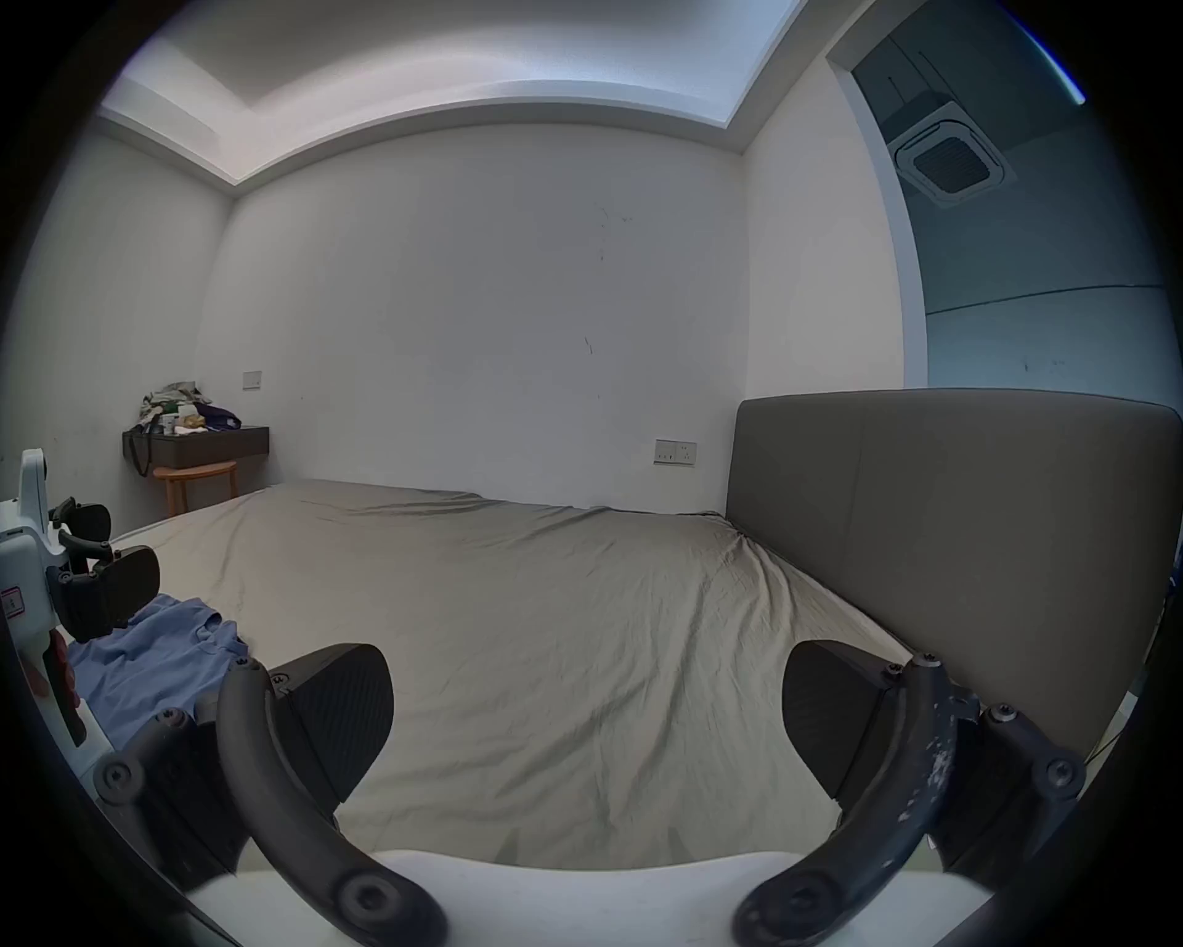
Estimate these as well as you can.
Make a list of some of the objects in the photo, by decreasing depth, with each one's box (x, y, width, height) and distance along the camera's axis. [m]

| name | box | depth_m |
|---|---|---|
| white wall socket | [654, 439, 43, 27] | 1.415 |
| beige bed sheet | [117, 482, 791, 387] | 0.421 |

